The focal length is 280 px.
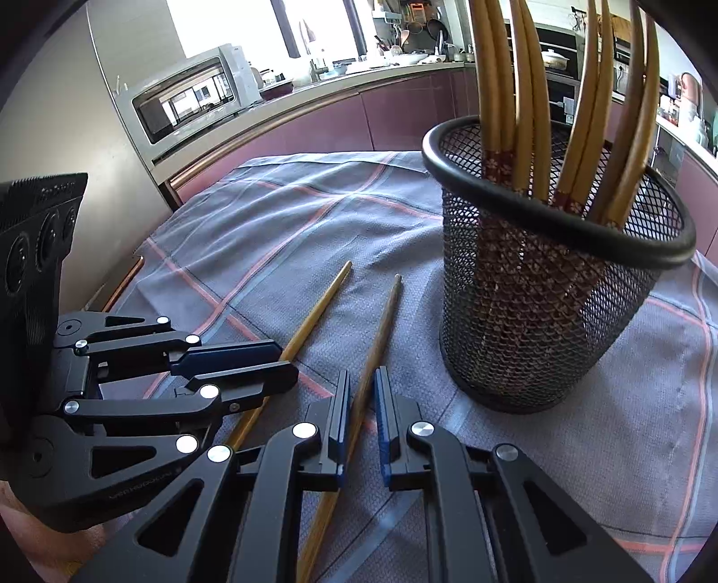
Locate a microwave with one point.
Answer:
(189,99)

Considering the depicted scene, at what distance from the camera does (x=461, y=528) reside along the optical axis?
42 mm

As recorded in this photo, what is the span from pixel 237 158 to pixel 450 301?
65.2cm

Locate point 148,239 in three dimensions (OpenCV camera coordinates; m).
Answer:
(-0.324, -0.108, 0.318)

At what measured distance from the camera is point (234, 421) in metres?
0.128

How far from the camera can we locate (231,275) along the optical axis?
8.05 inches

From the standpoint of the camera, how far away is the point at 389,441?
76 millimetres

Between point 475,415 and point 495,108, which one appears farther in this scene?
point 475,415

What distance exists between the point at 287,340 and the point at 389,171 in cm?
19.7

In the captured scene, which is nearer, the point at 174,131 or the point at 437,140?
the point at 437,140

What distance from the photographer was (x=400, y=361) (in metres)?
0.131

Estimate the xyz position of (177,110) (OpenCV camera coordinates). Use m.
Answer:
(-0.505, -0.551, 0.476)

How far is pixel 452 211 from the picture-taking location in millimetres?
75

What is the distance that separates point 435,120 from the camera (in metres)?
1.311

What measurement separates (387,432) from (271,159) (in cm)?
42.5

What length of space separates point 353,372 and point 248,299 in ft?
0.321

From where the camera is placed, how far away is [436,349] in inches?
5.18

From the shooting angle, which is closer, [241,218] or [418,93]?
[241,218]
